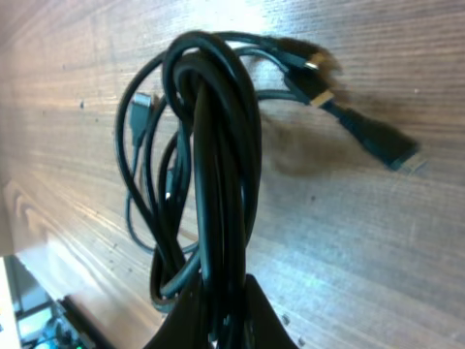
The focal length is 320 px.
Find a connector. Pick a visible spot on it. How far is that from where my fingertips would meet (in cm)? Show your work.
Where the fingertips would meet: pixel (224, 289), depth ≈ 9.5 cm
Connector: pixel (307, 85), depth ≈ 17.3 cm
Forward = object depth - fingertip depth = 17.3 - 9.5 = 7.8 cm
Right of the fingertips ≈ 4.5 cm
Down from the fingertips ≈ -8.3 cm
Distance = √(forward² + right² + down²) = √(7.8² + 4.5² + (-8.3)²) = 12.2 cm
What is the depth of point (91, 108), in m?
0.374
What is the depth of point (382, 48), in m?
0.149
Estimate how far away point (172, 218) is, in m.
0.179
